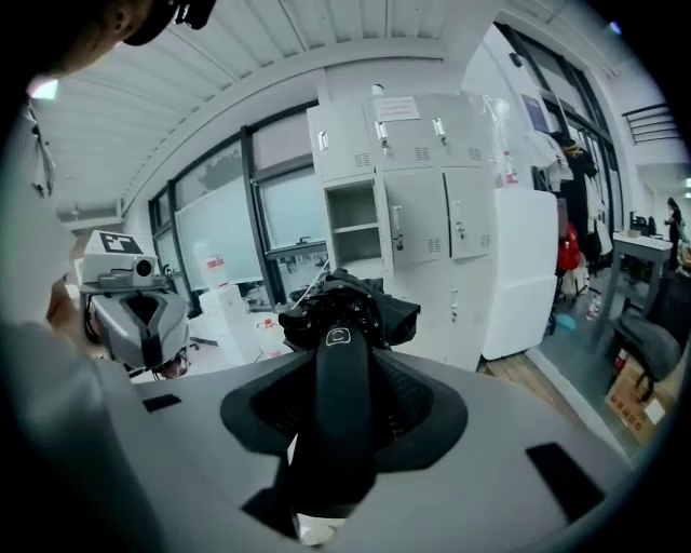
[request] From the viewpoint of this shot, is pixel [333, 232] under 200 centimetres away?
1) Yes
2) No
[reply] 1
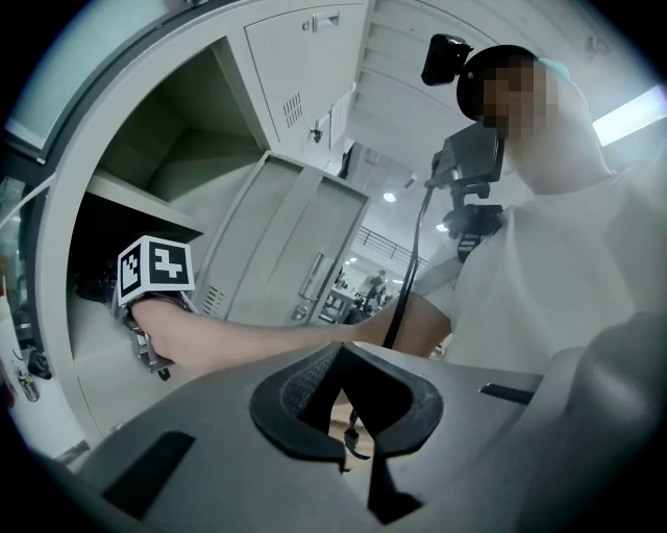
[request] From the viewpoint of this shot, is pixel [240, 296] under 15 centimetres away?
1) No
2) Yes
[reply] 1
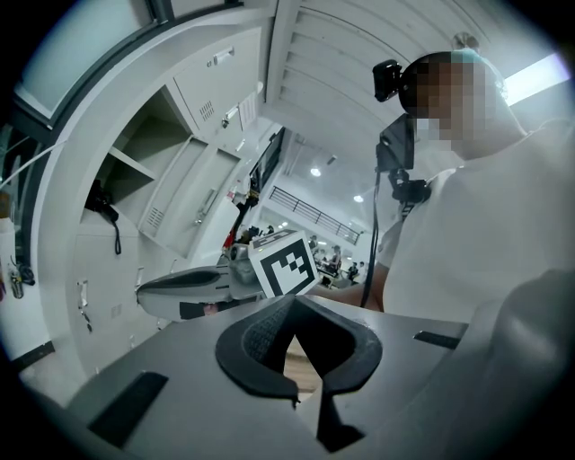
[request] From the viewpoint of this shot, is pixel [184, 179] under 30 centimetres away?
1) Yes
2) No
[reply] 2
